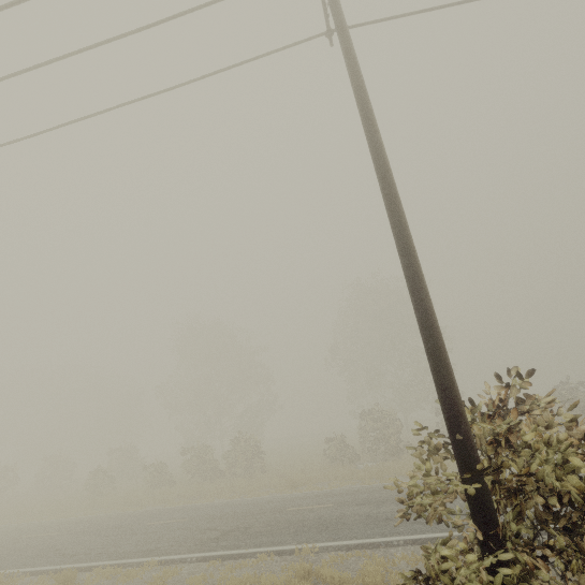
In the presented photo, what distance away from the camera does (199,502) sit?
18.0 metres

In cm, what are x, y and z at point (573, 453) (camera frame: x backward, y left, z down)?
(-359, -283, 163)

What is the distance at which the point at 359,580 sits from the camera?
7.55 m

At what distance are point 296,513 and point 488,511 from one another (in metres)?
10.3

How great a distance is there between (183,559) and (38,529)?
1080 cm

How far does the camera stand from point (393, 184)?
211 inches

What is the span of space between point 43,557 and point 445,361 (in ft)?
49.0

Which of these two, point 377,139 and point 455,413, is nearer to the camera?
point 455,413

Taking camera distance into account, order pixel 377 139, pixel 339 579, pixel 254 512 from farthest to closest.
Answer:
1. pixel 254 512
2. pixel 339 579
3. pixel 377 139

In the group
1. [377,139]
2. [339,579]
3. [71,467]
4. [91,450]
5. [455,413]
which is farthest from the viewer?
[91,450]

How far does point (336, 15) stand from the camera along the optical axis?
260 inches

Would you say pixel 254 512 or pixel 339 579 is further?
pixel 254 512

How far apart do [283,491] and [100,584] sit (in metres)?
10.4

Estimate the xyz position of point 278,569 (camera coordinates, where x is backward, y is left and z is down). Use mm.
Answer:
(-8652, 362, 6989)

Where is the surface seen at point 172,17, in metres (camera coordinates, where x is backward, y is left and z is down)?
(-7.34, 2.61, -5.95)

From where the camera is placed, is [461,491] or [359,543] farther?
[359,543]

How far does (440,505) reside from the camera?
14.4 ft

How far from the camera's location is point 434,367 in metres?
4.53

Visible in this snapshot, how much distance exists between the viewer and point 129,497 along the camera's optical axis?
65.8 ft
